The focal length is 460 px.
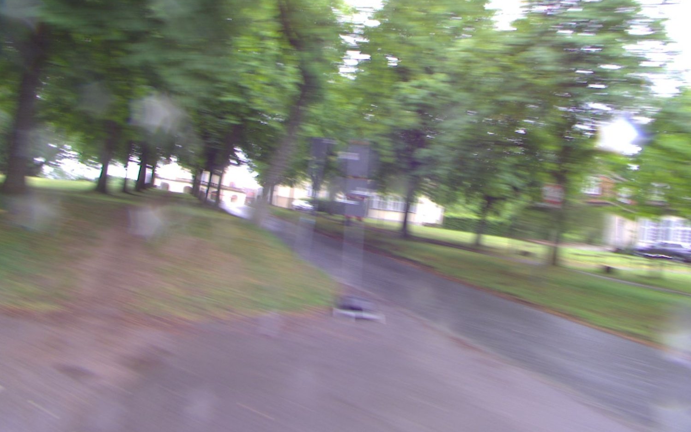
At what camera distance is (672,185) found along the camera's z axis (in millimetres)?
16956

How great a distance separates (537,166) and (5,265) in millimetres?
17829

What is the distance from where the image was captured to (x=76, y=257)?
7.11m

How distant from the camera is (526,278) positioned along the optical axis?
558 inches

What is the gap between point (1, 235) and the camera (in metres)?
7.37

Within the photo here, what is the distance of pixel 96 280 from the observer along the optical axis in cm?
673

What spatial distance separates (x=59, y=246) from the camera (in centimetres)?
731

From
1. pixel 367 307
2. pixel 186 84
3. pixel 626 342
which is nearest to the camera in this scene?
pixel 186 84

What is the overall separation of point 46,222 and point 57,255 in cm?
138

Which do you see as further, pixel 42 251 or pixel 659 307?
pixel 659 307

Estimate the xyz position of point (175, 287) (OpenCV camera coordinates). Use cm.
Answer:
(-259, 104, 700)

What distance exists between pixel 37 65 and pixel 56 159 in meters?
79.9

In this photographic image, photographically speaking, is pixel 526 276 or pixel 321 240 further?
pixel 321 240

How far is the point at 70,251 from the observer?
724 cm

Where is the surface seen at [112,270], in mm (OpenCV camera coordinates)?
(-3595, 819, 7123)

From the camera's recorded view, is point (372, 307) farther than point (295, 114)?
No

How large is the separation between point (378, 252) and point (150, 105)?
12218mm

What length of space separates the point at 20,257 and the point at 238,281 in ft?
10.5

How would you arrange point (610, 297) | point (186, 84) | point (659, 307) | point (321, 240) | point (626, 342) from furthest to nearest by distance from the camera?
point (321, 240) → point (610, 297) → point (659, 307) → point (626, 342) → point (186, 84)

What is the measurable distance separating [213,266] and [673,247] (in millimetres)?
38045

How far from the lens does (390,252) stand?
21.5 m

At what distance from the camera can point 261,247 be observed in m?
9.46

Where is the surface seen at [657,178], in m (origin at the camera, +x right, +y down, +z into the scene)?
(12.91, -1.51, 18.58)
